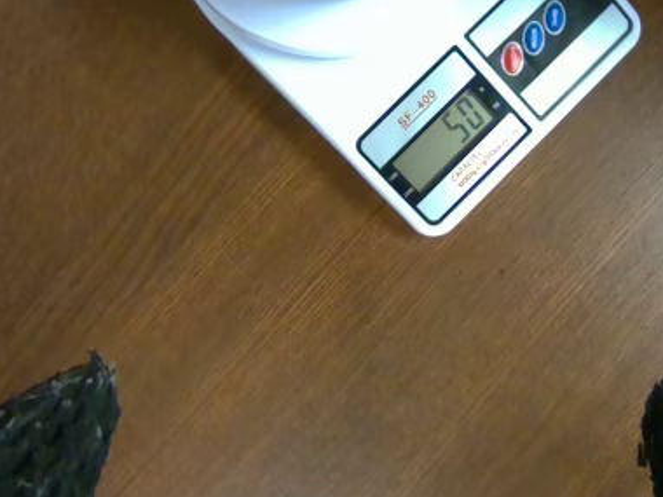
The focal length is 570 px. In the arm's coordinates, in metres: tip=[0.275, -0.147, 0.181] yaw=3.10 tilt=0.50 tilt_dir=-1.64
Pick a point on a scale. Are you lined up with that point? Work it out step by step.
Scale: at (437, 68)
Spot straight below the gripper: (382, 283)
Error right in the picture ≈ 0.025 m
Error up in the picture ≈ 0.104 m
Picture right, in the arm's axes = (cos(yaw), sin(yaw)) = (cos(3.10), sin(3.10)) = (-0.999, 0.042)
Picture up, in the arm's axes = (-sin(yaw), cos(yaw)) = (-0.042, -0.999)
Move = error right × picture right + error up × picture up = 0.025 × (-0.999, 0.042) + 0.104 × (-0.042, -0.999) = (-0.029, -0.103) m
Target = tip + move = (0.275, -0.147) + (-0.029, -0.103) = (0.246, -0.250) m
Length of the move = √((-0.029)² + (-0.103)²) = 0.107 m
Lined up (within 0.02 m)? 0.107 ≥ 0.02, so no
